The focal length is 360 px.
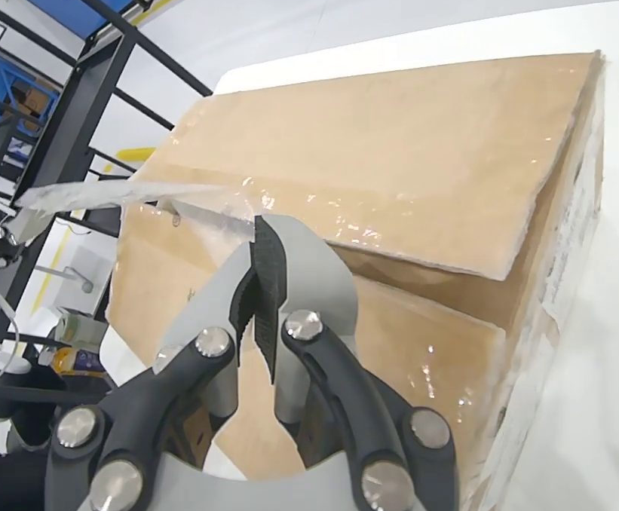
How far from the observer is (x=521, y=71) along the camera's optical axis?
0.16 metres

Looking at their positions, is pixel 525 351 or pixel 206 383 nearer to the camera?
pixel 206 383

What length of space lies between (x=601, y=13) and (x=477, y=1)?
1015mm

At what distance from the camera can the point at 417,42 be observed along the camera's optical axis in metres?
0.41

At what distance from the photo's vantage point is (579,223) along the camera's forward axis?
198 millimetres

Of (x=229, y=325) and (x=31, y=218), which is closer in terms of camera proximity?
(x=229, y=325)

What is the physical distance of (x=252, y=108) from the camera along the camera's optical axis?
0.915 feet

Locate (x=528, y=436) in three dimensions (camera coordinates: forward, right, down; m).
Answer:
(0.265, 0.147, 0.122)

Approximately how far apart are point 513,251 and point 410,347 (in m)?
0.05

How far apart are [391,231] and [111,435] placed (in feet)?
0.41

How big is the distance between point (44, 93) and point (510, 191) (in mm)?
3986

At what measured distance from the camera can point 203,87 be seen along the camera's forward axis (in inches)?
31.79

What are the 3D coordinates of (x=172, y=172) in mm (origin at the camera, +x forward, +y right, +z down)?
(291, -115, -66)

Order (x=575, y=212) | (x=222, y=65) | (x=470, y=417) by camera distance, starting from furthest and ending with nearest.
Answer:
(x=222, y=65) → (x=575, y=212) → (x=470, y=417)

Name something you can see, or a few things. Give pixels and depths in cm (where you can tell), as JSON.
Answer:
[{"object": "loose tape strip", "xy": [83, 194]}, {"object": "box", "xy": [402, 166], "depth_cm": 17.5}]

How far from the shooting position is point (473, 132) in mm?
162

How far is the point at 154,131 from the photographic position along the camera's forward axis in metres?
1.90

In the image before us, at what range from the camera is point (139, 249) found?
0.30 m
